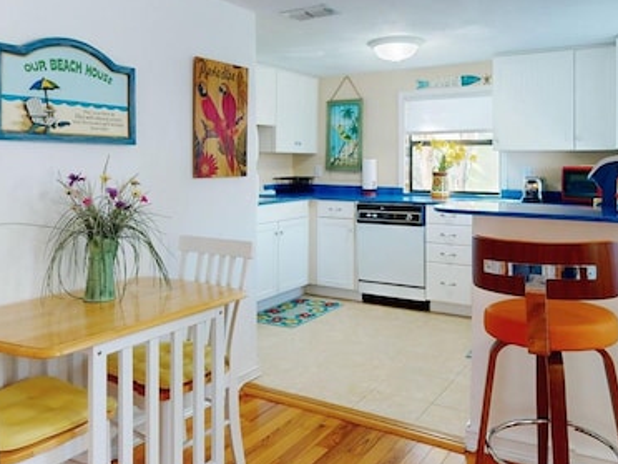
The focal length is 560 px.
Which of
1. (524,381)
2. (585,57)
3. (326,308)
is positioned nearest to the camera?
(524,381)

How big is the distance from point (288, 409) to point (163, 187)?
4.34 ft

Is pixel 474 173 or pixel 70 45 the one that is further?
pixel 474 173

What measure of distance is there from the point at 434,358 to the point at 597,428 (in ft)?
4.65

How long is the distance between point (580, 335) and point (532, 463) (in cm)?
99

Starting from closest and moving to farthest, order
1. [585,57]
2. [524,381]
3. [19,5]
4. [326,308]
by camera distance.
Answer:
[19,5]
[524,381]
[585,57]
[326,308]

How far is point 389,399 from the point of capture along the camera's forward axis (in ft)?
10.3

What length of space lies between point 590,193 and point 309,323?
8.00ft

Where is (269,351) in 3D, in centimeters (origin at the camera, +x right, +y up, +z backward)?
(-26, -79, -392)

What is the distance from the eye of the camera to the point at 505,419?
8.48 ft

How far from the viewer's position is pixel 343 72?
17.7ft

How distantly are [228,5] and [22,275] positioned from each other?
177 centimetres

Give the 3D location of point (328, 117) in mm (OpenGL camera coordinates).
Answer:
(199, 1194, -5732)

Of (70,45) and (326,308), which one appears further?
(326,308)

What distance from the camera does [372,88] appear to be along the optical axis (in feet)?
17.8

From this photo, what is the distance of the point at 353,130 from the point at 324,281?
1522 mm

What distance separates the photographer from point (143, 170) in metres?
2.70

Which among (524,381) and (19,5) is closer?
(19,5)

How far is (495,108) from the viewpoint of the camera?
4.50 metres

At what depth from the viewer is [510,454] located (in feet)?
8.48

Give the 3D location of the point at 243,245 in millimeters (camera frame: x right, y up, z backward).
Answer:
(-286, -50, -2510)

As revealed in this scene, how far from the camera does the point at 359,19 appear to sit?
3.34 meters

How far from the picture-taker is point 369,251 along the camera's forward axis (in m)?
5.04
